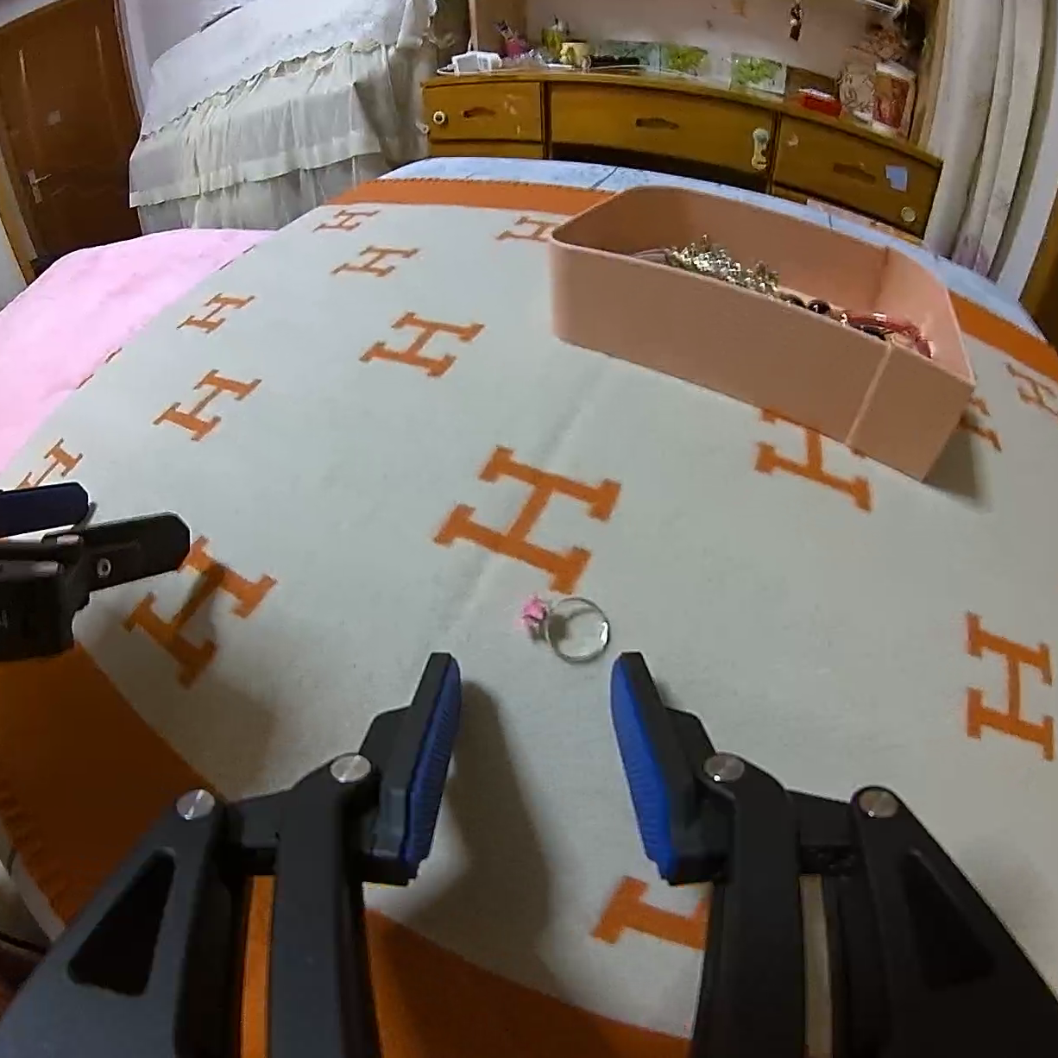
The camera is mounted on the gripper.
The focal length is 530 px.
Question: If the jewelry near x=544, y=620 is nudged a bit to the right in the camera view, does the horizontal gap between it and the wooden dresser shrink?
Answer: yes

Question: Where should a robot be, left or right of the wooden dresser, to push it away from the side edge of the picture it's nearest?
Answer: right

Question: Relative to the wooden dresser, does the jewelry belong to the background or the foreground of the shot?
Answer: the foreground

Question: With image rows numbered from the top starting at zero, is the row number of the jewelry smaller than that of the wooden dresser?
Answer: no

